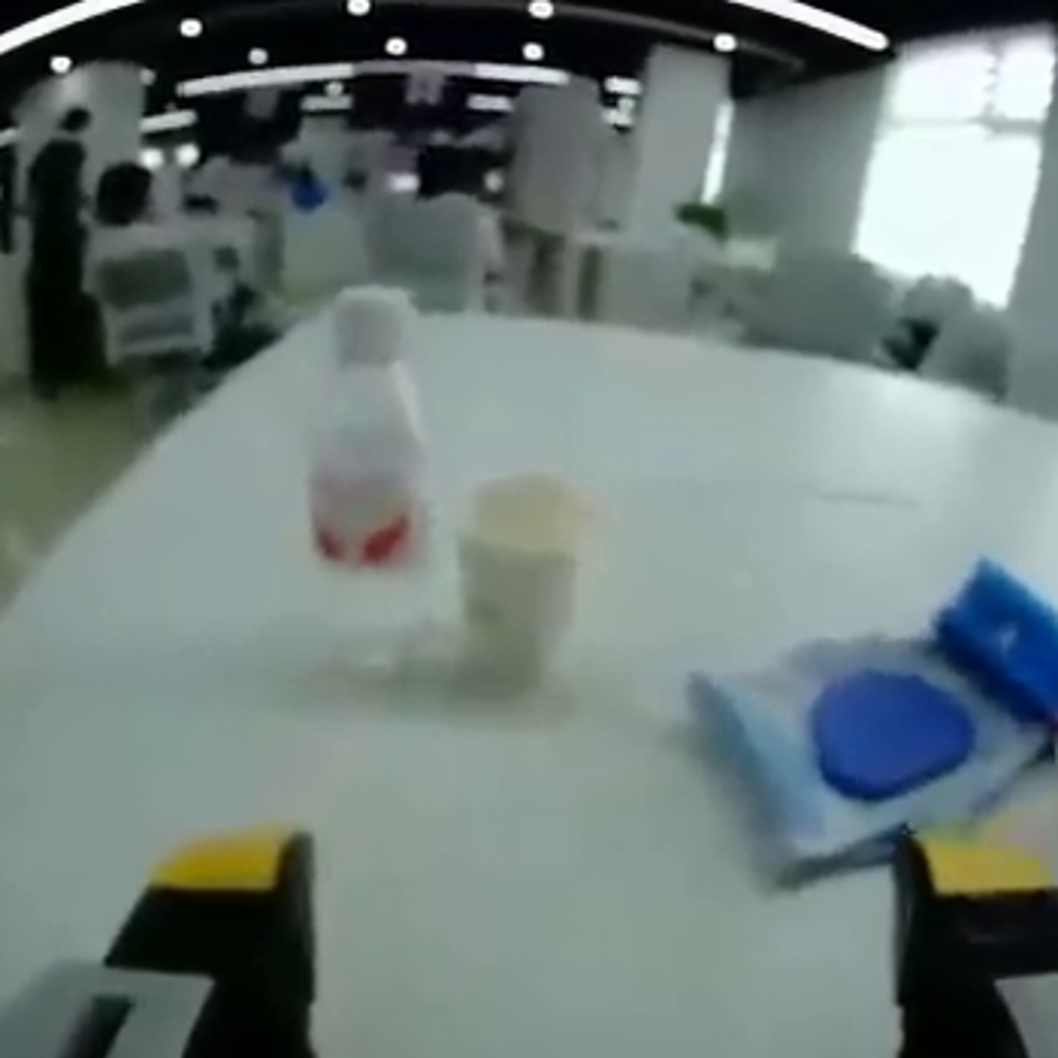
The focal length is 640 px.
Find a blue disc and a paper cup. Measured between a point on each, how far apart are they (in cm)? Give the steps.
Blue disc: pixel (887, 730), depth ≈ 29.5 cm
Paper cup: pixel (524, 533), depth ≈ 28.3 cm
Offset across the image ≈ 20.3 cm
Depth offset = 29.5 − 28.3 = 1.2 cm
Straight-line distance = √(offset across the image² + depth offset²) = √(20.3² + 1.2²) = 20.3 cm
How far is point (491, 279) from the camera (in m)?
2.273
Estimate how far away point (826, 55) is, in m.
3.611
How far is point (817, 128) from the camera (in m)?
3.954
